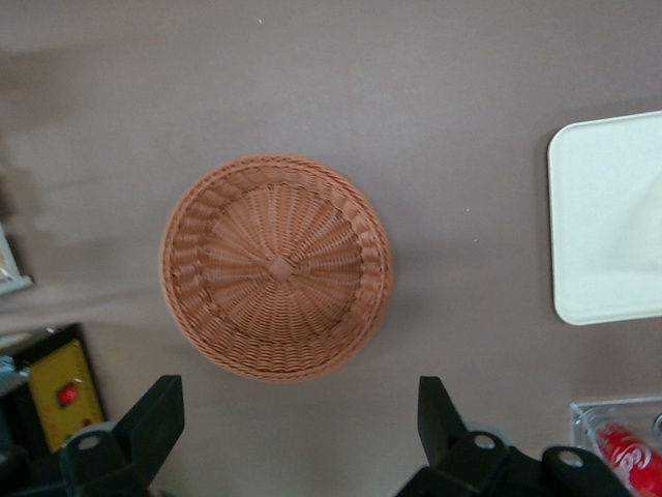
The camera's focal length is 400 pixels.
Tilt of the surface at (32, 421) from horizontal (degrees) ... 89 degrees
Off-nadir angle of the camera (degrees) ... 10 degrees
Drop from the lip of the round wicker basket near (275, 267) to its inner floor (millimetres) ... 44 mm
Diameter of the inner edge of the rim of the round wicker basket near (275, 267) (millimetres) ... 274 mm
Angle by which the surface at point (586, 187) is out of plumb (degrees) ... 90 degrees
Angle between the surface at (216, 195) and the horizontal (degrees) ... 54 degrees
